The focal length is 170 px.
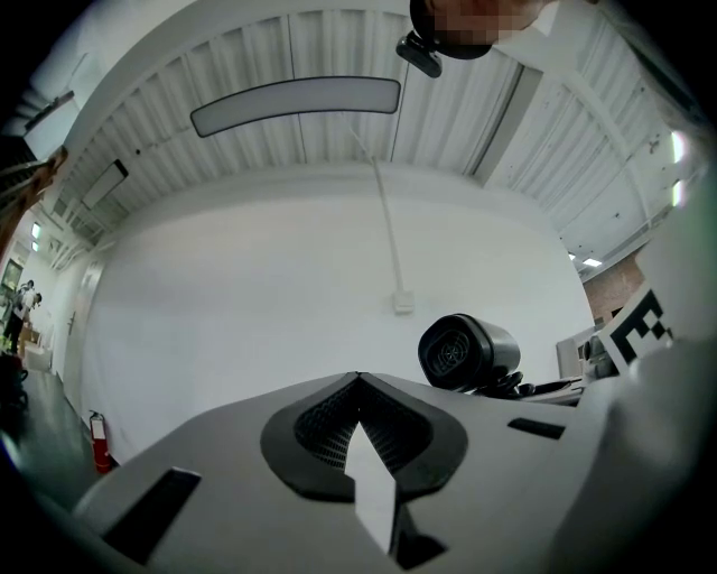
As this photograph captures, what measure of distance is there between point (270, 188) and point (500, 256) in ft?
5.190

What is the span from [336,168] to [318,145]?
248mm

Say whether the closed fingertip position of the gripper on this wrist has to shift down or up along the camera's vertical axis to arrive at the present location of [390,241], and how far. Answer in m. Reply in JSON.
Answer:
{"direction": "up", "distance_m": 0.289}

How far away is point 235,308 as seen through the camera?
65.9 centimetres

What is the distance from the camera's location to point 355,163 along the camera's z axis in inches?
46.21

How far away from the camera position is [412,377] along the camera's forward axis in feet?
1.917

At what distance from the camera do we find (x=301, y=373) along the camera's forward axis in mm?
574

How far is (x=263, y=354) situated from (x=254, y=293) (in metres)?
0.278

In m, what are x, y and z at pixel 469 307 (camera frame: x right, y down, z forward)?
(0.527, 0.097, 0.715)

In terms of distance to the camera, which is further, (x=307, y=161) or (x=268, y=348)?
(x=307, y=161)

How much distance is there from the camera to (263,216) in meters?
0.890

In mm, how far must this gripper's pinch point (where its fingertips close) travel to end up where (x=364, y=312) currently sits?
577

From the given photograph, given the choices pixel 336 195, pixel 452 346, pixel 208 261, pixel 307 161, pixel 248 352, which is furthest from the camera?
pixel 307 161

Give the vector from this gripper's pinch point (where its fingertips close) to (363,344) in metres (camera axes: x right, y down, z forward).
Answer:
(0.011, 0.168, 0.521)

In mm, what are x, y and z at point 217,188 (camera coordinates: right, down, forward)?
(-1162, -814, 1040)

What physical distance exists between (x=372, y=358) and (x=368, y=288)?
0.289 meters

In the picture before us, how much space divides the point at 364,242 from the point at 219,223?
0.948 metres

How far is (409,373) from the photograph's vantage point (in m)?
0.591

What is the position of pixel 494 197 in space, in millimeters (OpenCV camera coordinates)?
(1196, -789, 1150)

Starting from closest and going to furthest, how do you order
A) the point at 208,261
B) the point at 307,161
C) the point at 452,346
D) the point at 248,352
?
the point at 452,346, the point at 248,352, the point at 208,261, the point at 307,161

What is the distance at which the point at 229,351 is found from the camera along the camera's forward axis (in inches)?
22.95

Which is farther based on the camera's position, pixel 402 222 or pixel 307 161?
pixel 307 161

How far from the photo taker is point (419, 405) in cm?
6.6

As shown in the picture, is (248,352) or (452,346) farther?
(248,352)

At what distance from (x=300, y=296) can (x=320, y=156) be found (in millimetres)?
1182

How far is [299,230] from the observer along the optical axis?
0.849 metres

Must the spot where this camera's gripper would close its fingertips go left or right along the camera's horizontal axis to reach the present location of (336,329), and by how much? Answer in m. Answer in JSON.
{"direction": "left", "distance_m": 0.094}
